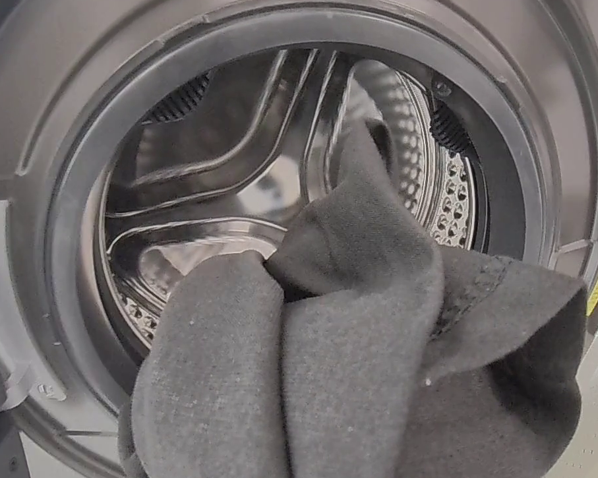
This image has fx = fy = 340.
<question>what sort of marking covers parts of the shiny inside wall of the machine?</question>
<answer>lots of small holes and bumps</answer>
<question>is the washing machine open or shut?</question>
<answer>open</answer>
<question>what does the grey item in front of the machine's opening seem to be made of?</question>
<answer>it looks like it's made of woven fabric.</answer>
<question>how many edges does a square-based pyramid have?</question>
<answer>eight edges</answer>
<question>depth check: the drum at pixel (x=242, y=176) vs the surface at (x=47, y=283), which is farther</question>
<answer>The drum at pixel (x=242, y=176), I'd say.</answer>
<question>Is the surface at (x=159, y=82) more in the foreground than the surface at (x=265, y=74)? Write 1 for yes and 0 for no.</question>
<answer>1</answer>
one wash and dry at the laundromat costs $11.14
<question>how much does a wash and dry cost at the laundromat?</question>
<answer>a wash and dry costs $11.14.</answer>
